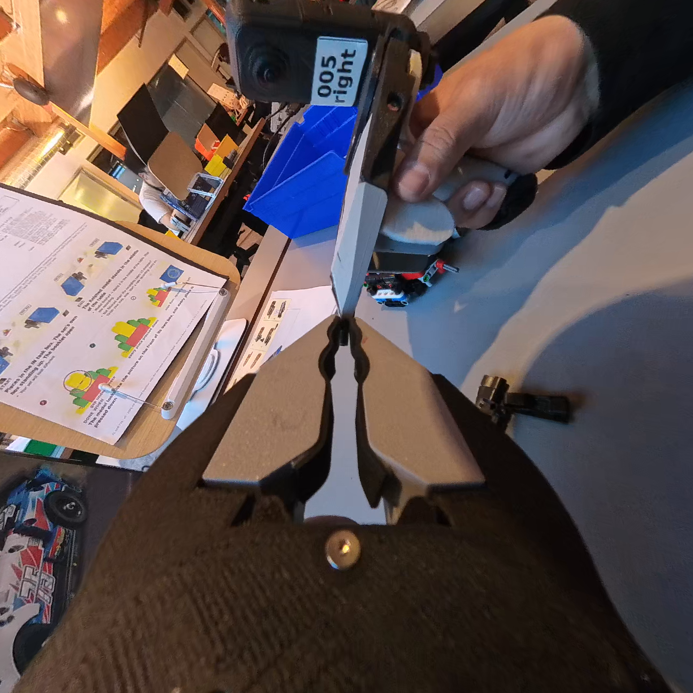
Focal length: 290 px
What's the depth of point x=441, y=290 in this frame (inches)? 10.2 inches
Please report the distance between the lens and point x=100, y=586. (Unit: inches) 1.9 inches
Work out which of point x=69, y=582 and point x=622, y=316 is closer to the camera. Point x=622, y=316
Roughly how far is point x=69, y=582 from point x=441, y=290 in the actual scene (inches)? 22.6 inches
